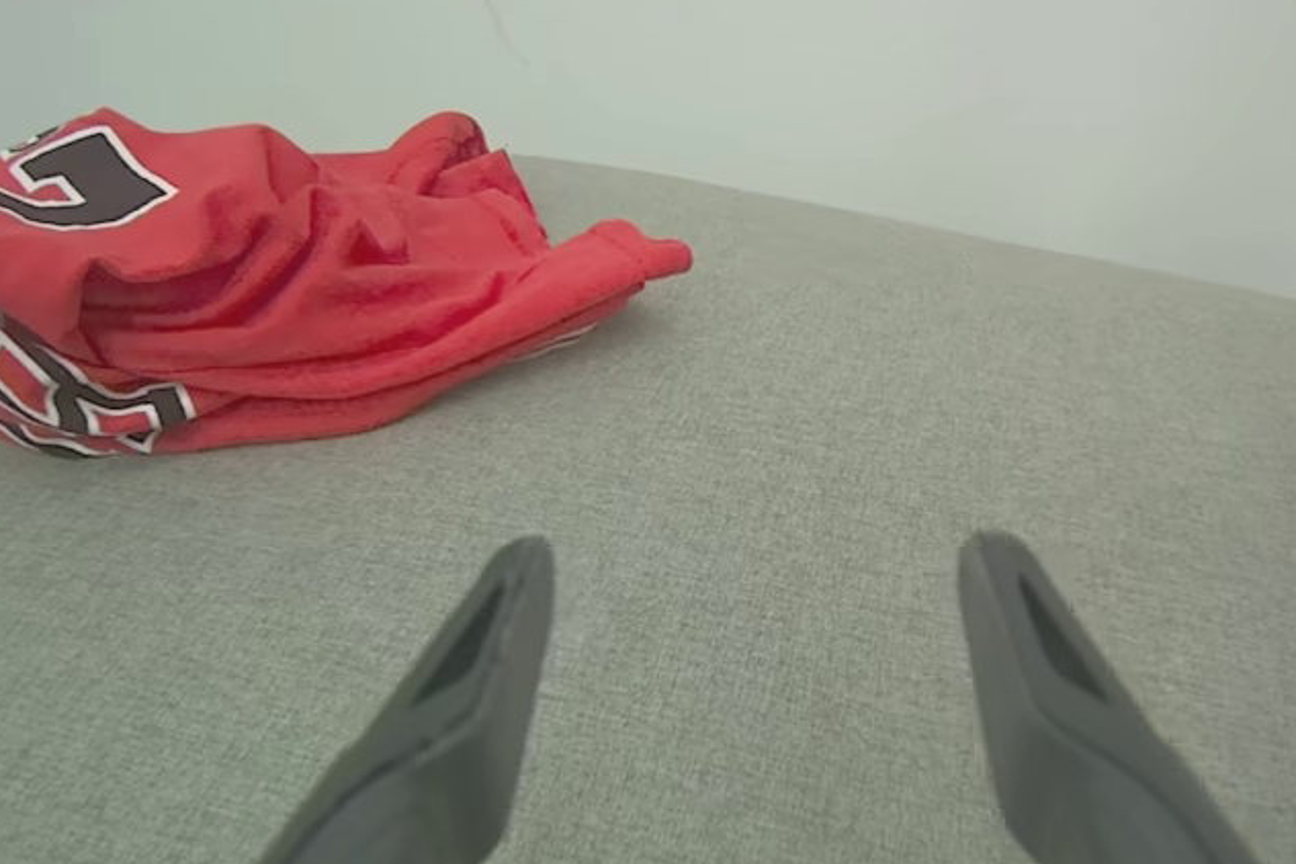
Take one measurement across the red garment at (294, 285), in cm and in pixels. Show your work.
Actual size ≈ 8.1 cm
Endpoints: (294, 146), (294, 439)
Apparent size = 439 − 146 = 293 px
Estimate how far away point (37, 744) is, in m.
0.20
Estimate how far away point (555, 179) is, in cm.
47.0
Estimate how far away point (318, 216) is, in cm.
26.8
